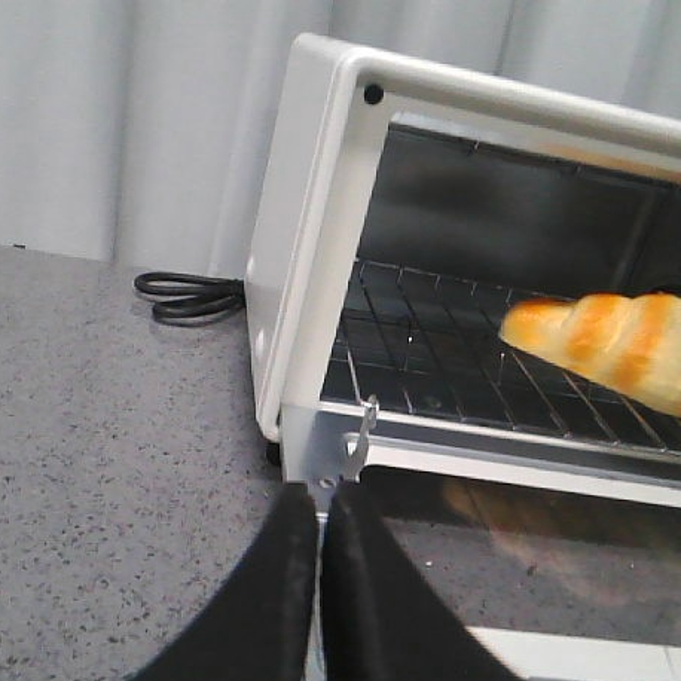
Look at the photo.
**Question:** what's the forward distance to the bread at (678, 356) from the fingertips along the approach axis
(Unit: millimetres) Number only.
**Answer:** 210

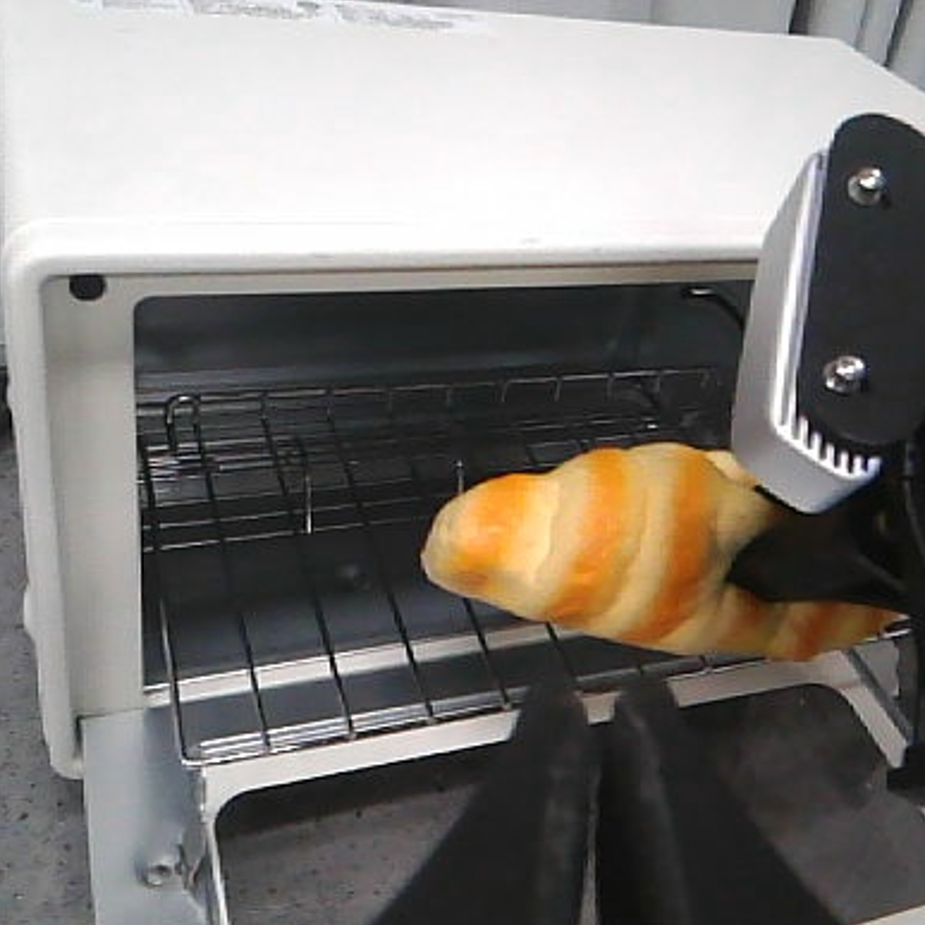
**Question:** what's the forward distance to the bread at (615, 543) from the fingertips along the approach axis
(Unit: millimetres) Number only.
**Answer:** 183

